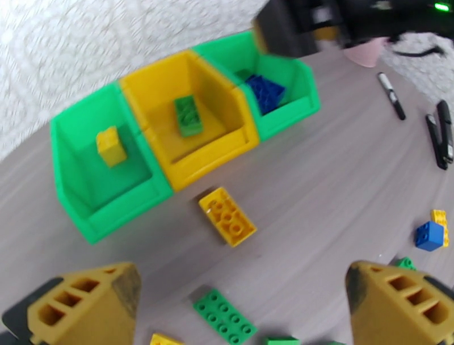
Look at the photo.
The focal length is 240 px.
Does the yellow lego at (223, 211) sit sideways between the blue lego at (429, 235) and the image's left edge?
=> yes
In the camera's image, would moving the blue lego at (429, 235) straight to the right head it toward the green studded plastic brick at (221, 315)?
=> no
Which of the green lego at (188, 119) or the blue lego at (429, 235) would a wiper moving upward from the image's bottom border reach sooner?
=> the blue lego
